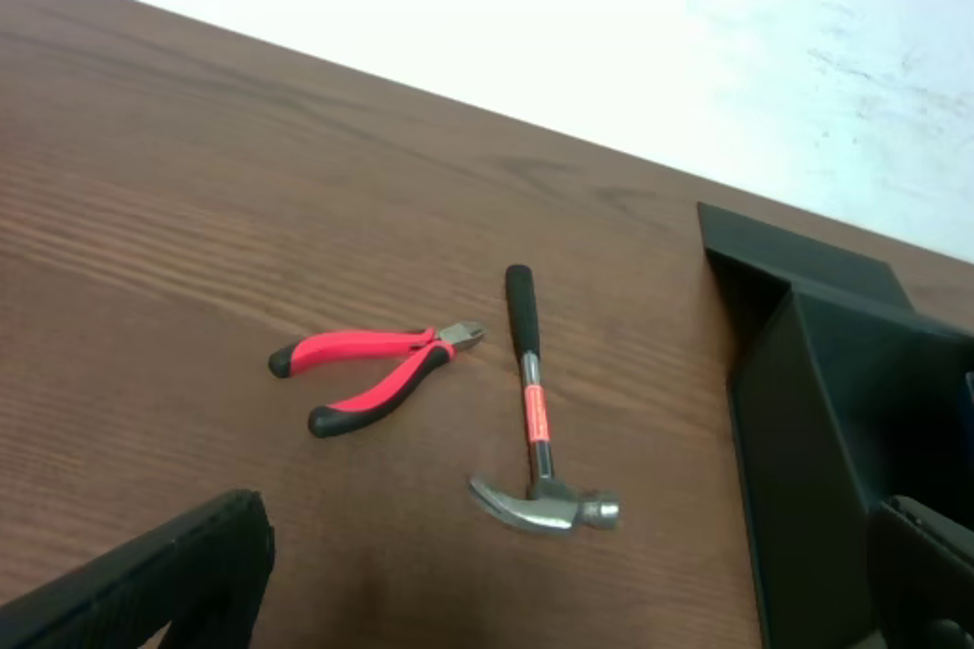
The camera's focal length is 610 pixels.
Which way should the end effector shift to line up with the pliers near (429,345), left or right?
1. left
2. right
1. left
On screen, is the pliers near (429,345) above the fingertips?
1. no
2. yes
2. yes
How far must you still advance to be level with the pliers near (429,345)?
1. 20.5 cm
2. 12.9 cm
1. 20.5 cm
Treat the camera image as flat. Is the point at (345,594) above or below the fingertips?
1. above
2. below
2. below
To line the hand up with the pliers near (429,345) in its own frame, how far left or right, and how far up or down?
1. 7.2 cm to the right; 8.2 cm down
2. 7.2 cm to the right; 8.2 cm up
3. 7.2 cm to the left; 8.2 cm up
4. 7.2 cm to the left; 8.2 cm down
4. 7.2 cm to the left; 8.2 cm down
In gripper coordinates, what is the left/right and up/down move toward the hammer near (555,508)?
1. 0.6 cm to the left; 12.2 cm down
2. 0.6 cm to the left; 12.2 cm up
1. 0.6 cm to the left; 12.2 cm down
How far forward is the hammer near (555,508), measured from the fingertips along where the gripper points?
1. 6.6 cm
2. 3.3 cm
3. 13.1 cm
3. 13.1 cm
